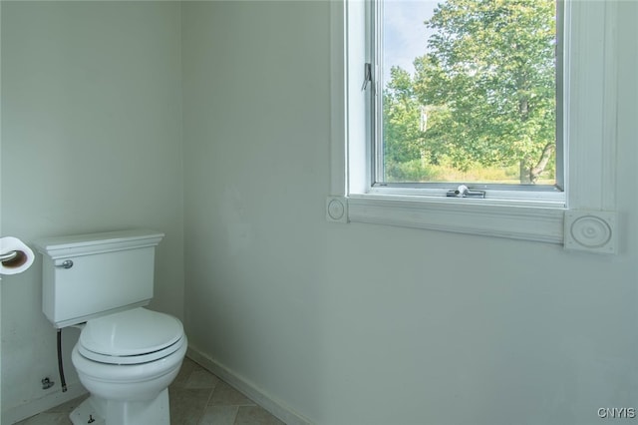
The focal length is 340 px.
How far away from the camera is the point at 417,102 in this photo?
1.22m

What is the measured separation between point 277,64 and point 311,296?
1.00m

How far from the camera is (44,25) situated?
155 centimetres

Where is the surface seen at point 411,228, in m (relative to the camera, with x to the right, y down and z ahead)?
(0.30, 0.05, 1.11)

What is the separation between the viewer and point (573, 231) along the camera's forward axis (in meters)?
0.82

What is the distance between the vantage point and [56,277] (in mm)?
1438

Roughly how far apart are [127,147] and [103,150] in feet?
0.39

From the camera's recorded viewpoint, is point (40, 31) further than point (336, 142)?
Yes

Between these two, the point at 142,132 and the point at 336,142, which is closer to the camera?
the point at 336,142

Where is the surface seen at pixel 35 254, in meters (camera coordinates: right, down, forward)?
(-1.30, 0.19, 1.56)

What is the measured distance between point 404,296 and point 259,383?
37.0 inches

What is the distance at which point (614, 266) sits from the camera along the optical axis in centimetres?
79

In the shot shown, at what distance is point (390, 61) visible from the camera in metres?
1.28

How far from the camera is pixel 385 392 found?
1.20 meters

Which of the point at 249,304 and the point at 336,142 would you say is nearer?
the point at 336,142

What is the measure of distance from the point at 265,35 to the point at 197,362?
1.81 meters

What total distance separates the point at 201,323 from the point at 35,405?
31.0 inches

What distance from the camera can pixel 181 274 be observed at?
210cm

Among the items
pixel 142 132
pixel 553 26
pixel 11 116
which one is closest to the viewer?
pixel 553 26

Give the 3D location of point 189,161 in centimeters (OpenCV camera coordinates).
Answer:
(-77, -31, 203)

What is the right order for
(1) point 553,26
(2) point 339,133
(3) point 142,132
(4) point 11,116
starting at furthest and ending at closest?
(3) point 142,132 > (4) point 11,116 > (2) point 339,133 > (1) point 553,26

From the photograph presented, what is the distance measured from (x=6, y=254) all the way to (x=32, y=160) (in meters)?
0.56

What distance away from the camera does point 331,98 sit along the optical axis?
128 centimetres
